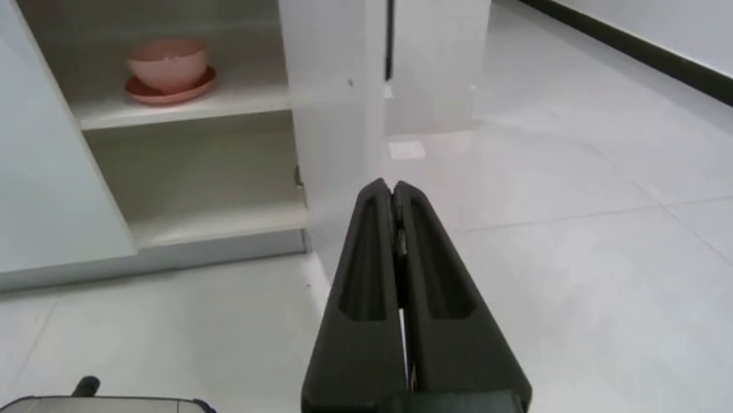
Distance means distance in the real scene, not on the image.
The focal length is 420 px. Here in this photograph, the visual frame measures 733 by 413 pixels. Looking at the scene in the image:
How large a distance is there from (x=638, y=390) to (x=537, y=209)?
18.56 inches

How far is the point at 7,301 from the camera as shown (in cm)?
89.1

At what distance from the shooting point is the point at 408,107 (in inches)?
54.28

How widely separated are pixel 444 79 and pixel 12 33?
3.547 feet

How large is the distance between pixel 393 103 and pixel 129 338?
0.97 metres

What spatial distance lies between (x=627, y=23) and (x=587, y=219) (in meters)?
1.35

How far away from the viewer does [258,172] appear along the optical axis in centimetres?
101.5

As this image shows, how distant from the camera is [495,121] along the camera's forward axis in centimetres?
138.2

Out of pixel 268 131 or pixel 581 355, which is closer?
pixel 581 355

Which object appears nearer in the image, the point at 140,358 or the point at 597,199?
the point at 140,358

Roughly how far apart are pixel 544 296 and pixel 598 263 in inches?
6.86

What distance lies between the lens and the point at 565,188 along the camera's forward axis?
3.734ft

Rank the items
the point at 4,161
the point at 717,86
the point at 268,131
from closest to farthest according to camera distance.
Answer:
the point at 4,161 → the point at 268,131 → the point at 717,86

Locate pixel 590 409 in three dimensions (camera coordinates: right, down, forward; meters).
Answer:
(0.388, 0.353, 0.712)

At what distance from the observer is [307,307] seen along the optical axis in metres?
0.86

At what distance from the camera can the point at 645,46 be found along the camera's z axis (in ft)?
5.89

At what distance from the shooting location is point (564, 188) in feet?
3.73

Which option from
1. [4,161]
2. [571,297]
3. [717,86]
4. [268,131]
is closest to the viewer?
[4,161]

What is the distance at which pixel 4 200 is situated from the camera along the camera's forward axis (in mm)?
740

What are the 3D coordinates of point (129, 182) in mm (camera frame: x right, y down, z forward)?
(-583, -57, 1004)

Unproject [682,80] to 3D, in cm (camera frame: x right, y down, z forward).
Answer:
(121.9, -48.5, 158.6)

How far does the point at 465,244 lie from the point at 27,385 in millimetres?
935

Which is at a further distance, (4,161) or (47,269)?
(47,269)
